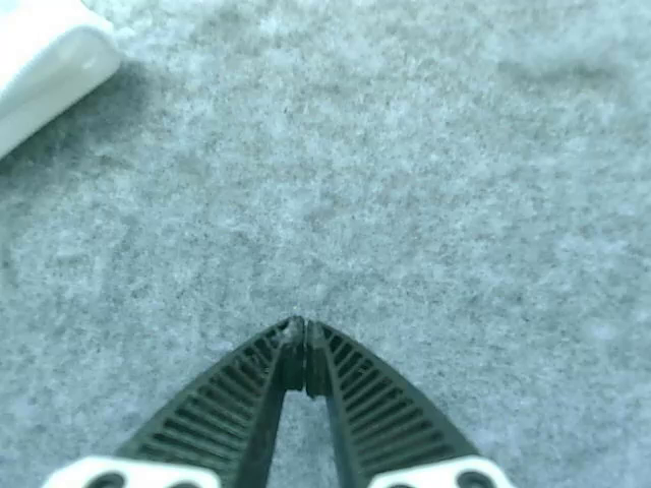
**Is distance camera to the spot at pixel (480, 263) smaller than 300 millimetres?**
Yes

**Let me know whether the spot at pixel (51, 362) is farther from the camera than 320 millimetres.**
No

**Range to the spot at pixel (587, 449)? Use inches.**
Depth: 4.8 inches.

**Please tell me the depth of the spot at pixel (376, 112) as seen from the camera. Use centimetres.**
Somewhere near 14.7 centimetres.

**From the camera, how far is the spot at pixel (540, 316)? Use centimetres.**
Looks like 13.0 centimetres.

